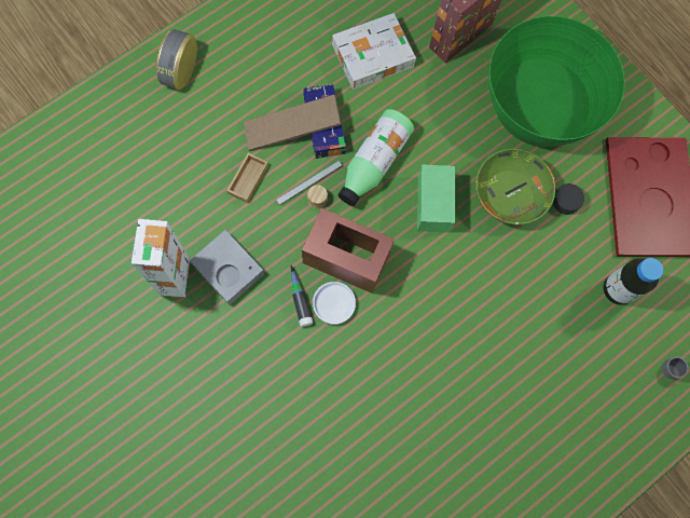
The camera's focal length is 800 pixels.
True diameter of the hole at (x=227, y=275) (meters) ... 0.03m
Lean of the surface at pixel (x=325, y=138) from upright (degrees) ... 90 deg
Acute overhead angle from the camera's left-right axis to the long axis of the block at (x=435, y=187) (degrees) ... 88 deg
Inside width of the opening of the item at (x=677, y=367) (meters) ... 0.03m
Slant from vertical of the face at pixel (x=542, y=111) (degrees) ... 90 deg
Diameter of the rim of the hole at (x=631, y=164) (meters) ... 0.02m
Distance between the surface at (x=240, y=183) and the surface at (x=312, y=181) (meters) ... 0.11m
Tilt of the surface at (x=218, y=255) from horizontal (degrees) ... 0 deg
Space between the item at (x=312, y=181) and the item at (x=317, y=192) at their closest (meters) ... 0.01m
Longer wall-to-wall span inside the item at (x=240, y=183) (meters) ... 0.06m
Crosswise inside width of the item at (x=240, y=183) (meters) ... 0.03m
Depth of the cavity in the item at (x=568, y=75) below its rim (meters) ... 0.08m
